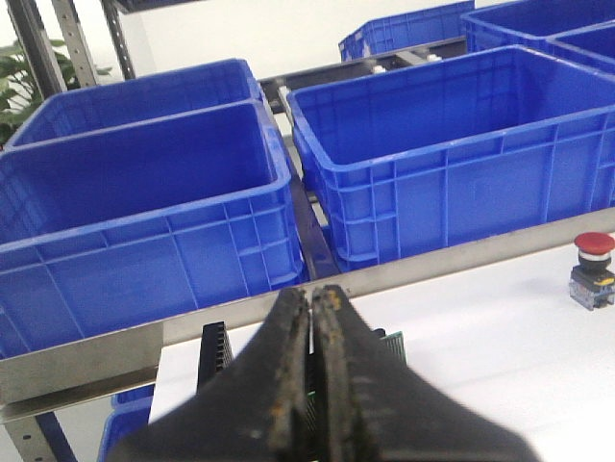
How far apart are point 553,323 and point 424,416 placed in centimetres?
51.4

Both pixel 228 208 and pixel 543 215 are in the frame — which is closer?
pixel 228 208

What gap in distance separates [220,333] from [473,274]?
1.129 feet

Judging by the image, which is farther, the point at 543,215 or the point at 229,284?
the point at 543,215

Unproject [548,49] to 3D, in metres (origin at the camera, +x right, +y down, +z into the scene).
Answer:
(0.420, -0.280, 0.833)

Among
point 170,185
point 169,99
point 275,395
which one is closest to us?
point 275,395

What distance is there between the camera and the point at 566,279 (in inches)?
22.45

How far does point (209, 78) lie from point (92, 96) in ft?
0.843

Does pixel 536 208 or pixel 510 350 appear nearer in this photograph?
pixel 510 350

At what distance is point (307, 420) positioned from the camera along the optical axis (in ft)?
0.291

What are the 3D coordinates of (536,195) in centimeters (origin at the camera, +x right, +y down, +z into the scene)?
(29.6, -1.8, 61.5)

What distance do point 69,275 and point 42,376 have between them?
0.494 ft

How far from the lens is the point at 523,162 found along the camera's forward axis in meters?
0.582

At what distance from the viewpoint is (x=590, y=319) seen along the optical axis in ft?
1.645

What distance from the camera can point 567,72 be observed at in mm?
724

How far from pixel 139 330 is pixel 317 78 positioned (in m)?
1.048

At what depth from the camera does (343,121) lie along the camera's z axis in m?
0.835

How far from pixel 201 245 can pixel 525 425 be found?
0.368m

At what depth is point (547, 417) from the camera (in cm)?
40.4

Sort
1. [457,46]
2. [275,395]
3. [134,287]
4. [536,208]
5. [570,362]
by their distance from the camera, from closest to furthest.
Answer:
1. [275,395]
2. [570,362]
3. [134,287]
4. [536,208]
5. [457,46]

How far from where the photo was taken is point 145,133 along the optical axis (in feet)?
2.546

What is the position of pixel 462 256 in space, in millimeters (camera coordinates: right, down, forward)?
(203, 62, 622)

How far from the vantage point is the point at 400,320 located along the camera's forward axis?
0.555m
